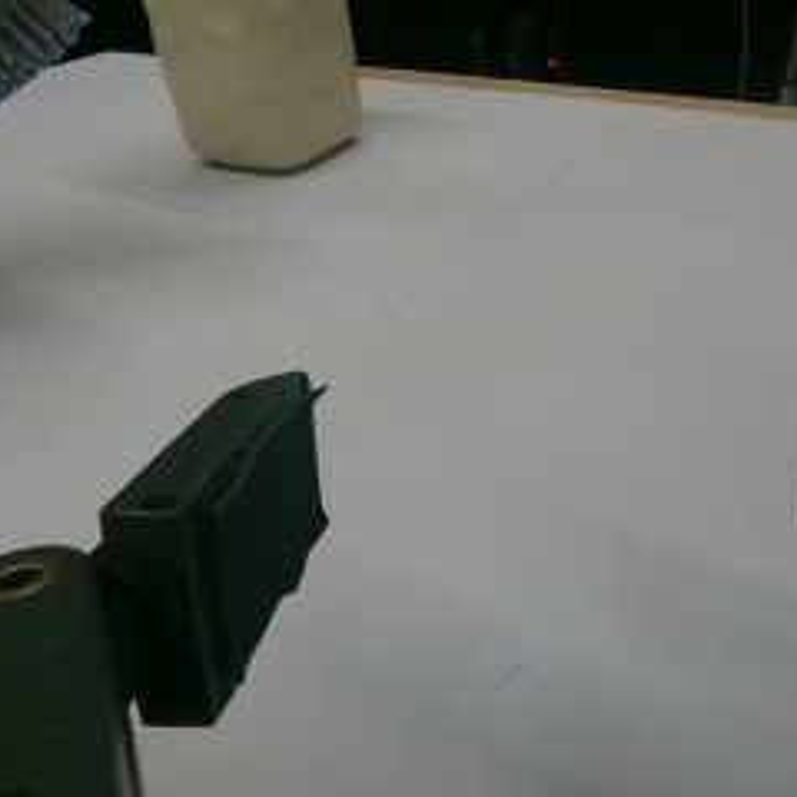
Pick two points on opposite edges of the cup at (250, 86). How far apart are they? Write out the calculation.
Physical span ≈ 9.4 cm
Endpoints: (171, 86), (356, 86)
Apparent span = 356 − 171 = 185 px
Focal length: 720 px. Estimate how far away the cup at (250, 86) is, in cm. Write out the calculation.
Depth = focal length × physical span / apparent span = 720 × 9.4 / 185 = 36.6 cm
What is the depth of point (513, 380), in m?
0.226
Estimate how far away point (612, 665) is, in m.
0.146
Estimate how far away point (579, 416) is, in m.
0.210
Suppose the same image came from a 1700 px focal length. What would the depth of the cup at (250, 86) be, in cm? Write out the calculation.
Depth = focal length × physical span / apparent span = 1700 × 9.4 / 185 = 86.4 cm
